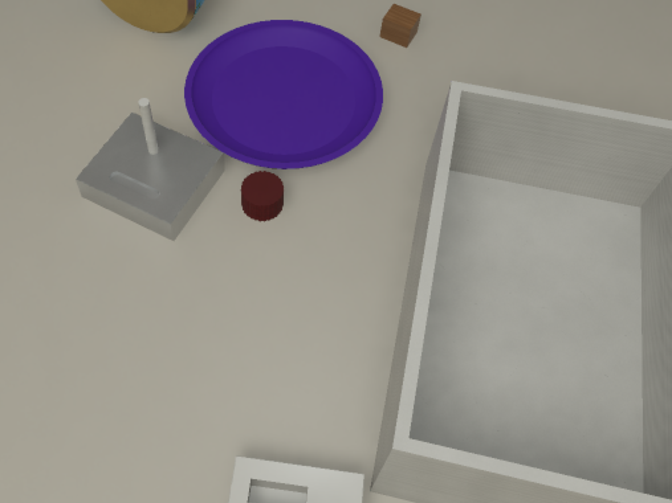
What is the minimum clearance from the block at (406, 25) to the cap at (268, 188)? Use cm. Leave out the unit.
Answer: 16
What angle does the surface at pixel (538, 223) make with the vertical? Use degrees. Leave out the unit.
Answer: 90
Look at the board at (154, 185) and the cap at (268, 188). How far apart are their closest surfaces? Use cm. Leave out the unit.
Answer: 2
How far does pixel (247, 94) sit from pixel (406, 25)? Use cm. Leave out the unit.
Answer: 12
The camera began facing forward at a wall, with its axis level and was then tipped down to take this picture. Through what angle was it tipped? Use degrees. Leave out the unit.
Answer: 59
